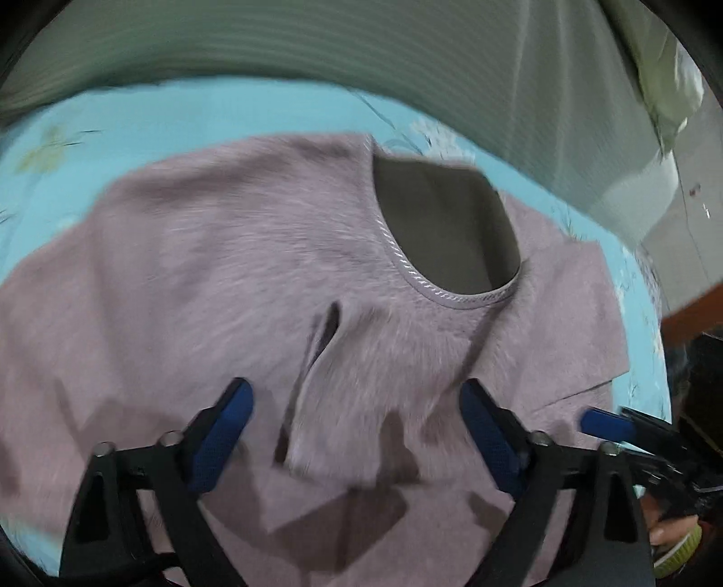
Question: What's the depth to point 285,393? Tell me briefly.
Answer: 12.2cm.

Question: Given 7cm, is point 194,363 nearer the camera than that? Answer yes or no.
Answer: no

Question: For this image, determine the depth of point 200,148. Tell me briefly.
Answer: Maybe 11.6cm.

